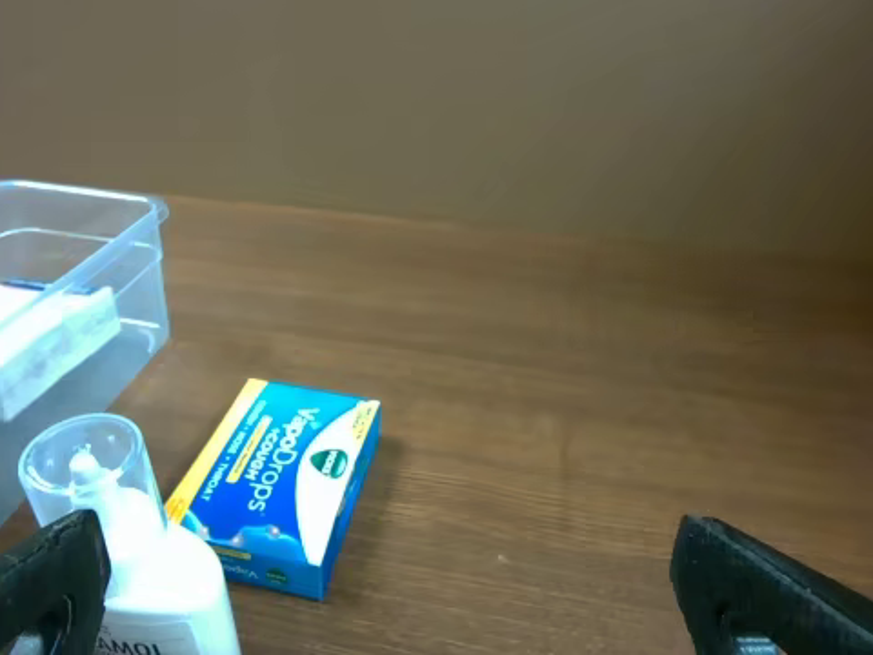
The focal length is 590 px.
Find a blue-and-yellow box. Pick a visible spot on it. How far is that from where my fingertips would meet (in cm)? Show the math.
Where the fingertips would meet: pixel (404, 542), depth ≈ 9.5 cm
Blue-and-yellow box: pixel (262, 497), depth ≈ 27.7 cm
Forward = object depth - fingertip depth = 27.7 - 9.5 = 18.2 cm
Right of the fingertips ≈ -6.7 cm
Down from the fingertips ≈ 4.6 cm
Straight-line distance = √(forward² + right² + down²) = √(18.2² + (-6.7)² + 4.6²) = 19.9 cm
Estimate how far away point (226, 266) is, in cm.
52.0
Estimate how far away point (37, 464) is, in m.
0.15
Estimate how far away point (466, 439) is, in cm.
36.0
